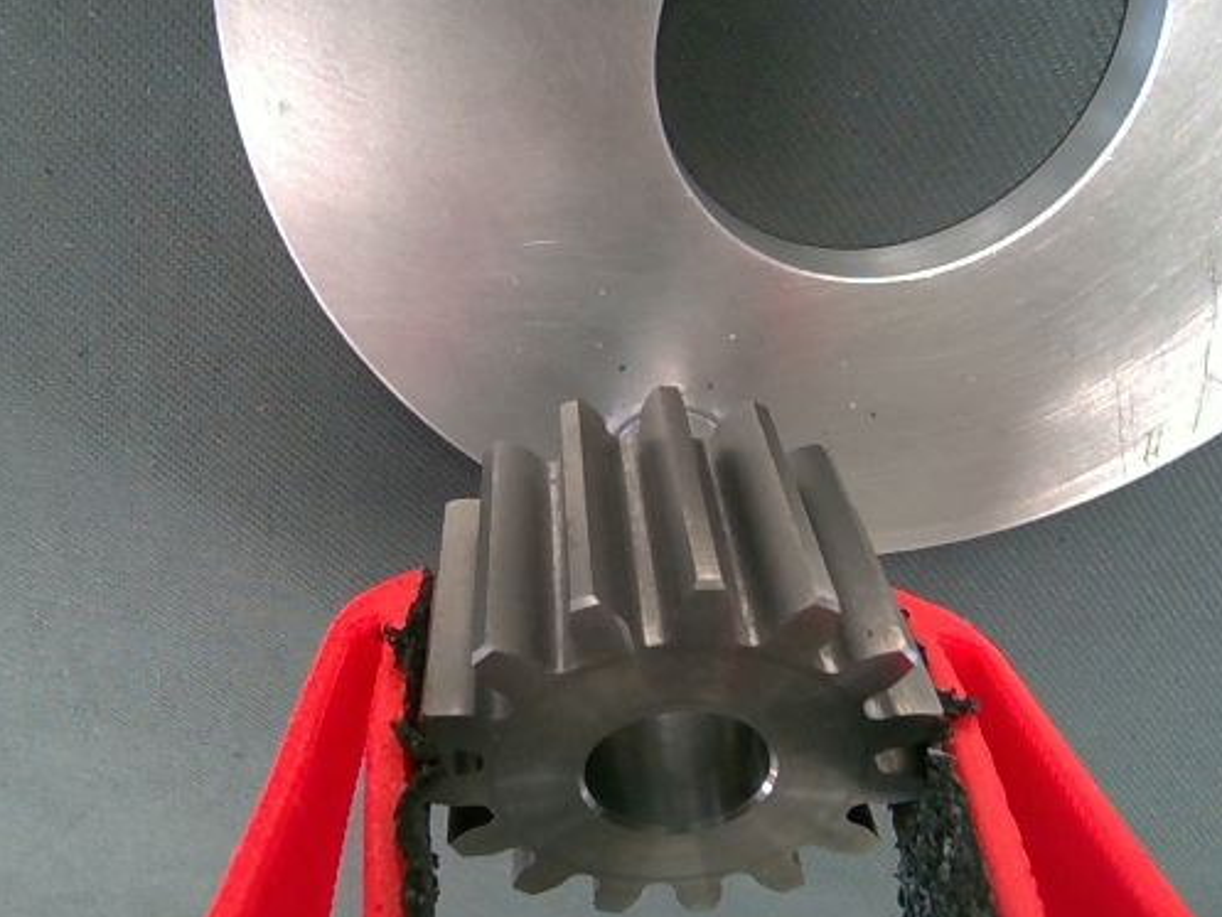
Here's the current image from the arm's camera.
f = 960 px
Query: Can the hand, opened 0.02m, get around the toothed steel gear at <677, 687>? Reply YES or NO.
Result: NO
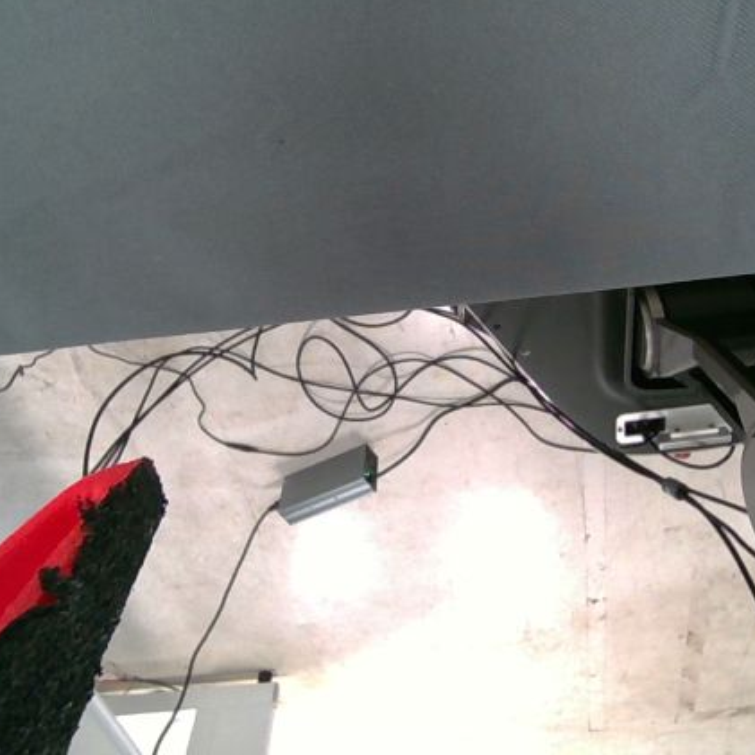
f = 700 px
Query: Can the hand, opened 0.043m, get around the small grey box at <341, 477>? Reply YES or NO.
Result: NO
